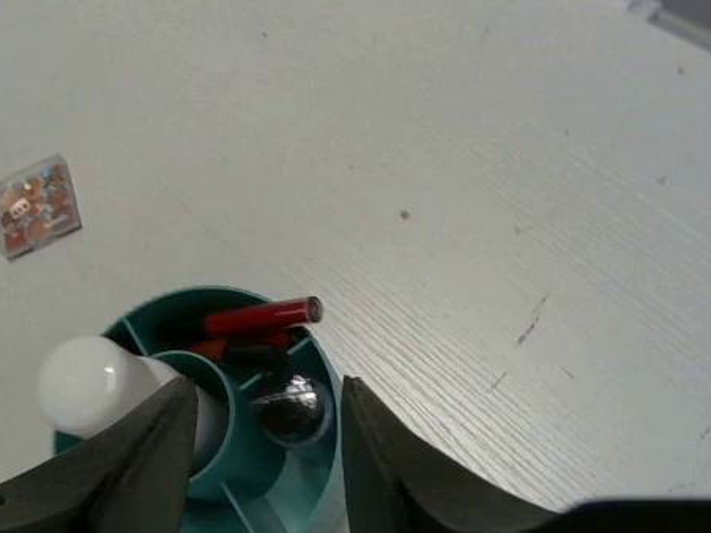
Horizontally in the image, the teal container seen at column 264, row 505 is, relative to the white bottle seen at column 92, row 382, to the right.
the depth move for the white bottle seen at column 92, row 382 to reach the teal container seen at column 264, row 505, relative to the camera, is farther
Sliding the teal container seen at column 264, row 505 over to the white bottle seen at column 92, row 382 would move it in the image in this vertical direction: up.
